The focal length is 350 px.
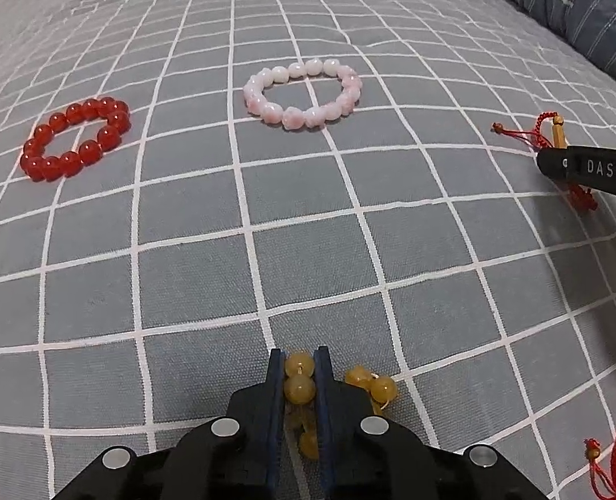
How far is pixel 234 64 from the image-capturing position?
22.4 cm

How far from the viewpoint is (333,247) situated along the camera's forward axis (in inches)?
5.81

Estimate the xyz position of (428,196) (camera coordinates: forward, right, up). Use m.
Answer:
(0.167, 0.060, 0.027)

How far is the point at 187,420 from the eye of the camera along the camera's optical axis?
4.25 inches

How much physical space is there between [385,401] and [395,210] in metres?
0.087

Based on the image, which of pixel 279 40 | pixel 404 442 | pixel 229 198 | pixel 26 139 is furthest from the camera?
pixel 279 40

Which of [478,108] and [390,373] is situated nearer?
[390,373]

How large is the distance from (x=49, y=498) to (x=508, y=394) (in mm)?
192

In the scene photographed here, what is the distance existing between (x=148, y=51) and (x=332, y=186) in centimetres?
22.1

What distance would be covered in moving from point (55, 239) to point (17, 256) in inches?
1.02

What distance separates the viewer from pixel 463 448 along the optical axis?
0.353 ft

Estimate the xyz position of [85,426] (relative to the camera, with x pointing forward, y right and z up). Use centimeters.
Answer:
(10.2, -8.5, -6.6)

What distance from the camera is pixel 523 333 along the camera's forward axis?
0.134m

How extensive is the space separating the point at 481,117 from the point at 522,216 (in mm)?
84

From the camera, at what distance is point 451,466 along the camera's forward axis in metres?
0.062

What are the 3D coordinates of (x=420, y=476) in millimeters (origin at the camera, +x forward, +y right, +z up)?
(55, 22, -43)

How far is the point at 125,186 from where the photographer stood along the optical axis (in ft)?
0.514

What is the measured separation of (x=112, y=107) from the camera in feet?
0.602

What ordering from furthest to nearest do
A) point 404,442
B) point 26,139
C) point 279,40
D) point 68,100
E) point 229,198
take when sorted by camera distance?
point 279,40 > point 68,100 > point 26,139 > point 229,198 > point 404,442

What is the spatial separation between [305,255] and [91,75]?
24.7 centimetres

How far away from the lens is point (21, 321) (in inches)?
4.66

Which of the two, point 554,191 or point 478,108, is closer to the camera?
point 554,191

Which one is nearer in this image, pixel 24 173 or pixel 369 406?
pixel 369 406
